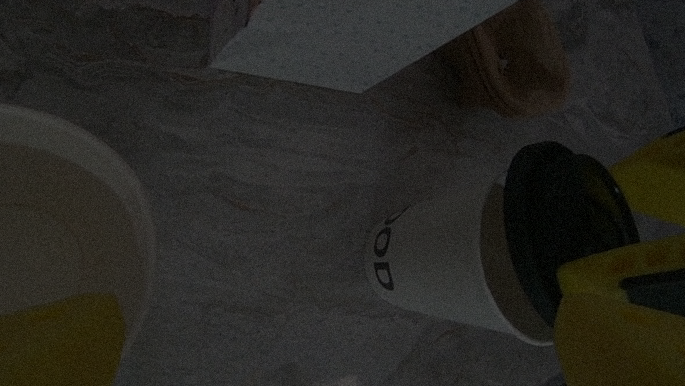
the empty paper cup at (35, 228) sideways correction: left by 0.14 m
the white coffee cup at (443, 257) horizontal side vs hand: right
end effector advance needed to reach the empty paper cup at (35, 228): 0.10 m
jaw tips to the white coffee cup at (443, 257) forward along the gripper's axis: 0.11 m
